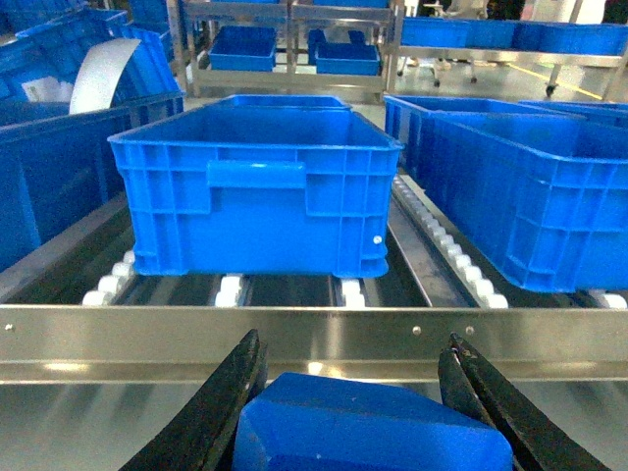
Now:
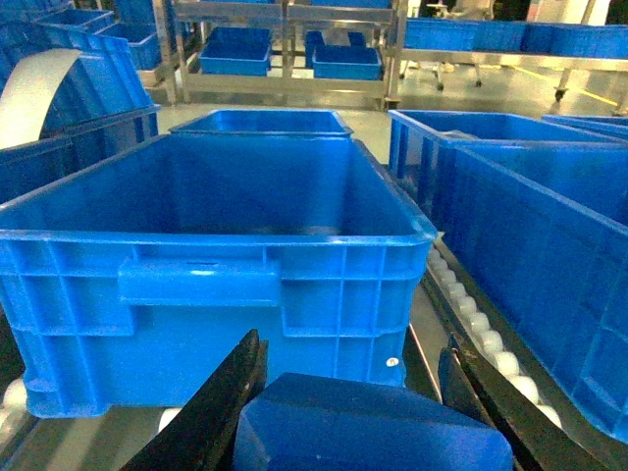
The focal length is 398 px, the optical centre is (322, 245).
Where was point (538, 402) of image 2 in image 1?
[481, 280]
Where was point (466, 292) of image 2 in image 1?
[439, 224]
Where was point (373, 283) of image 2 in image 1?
[363, 177]
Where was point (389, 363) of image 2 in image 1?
[375, 240]
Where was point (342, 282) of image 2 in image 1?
[344, 176]
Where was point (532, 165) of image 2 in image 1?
[495, 131]
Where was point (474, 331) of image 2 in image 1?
[442, 246]
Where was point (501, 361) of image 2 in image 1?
[459, 260]
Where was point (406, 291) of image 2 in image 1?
[385, 187]
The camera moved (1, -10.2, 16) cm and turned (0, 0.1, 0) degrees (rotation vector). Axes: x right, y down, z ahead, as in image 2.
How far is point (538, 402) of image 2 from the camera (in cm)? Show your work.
Match in image 1: (481, 280)
Lens distortion: small
Without the rotation = (481, 280) rotated by (0, -0.1, 0) degrees = (480, 280)
Shift in y = 280 − 402 = -122 px
Pixels from centre = 280 − 245 = 35 px
Depth = (focal length × move down − pixels from centre × move ahead) ÷ shift = (398 × (-10.2) − 35 × 16) ÷ (-122) = (-4059.6 − 560) ÷ (-122) = -4619.6 ÷ (-122) = 37.9 cm
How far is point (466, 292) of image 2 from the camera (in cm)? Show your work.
Match in image 1: (439, 224)
Lens distortion: small
Without the rotation = (439, 224) rotated by (0, -0.1, 0) degrees = (438, 224)
Shift in y = 224 − 292 = -68 px
Pixels from centre = 224 − 245 = -21 px
Depth = (focal length × move down − pixels from centre × move ahead) ÷ shift = (398 × (-10.2) − (-21) × 16) ÷ (-68) = (-4059.6 − (-336)) ÷ (-68) = -3723.6 ÷ (-68) = 54.8 cm
